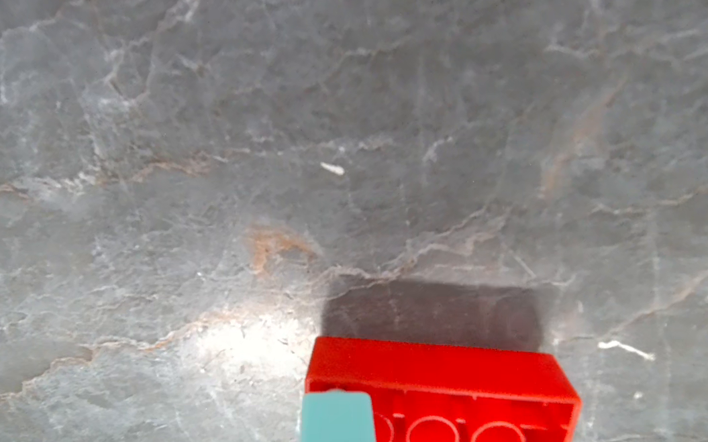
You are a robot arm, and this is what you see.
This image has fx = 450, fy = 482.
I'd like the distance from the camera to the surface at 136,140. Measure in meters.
approximately 0.115 m

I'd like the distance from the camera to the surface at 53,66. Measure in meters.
approximately 0.112 m

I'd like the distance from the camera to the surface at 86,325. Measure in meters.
approximately 0.130 m

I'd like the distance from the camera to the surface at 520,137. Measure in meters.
approximately 0.110 m

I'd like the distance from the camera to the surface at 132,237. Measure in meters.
approximately 0.122 m

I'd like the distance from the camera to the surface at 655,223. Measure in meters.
approximately 0.113 m

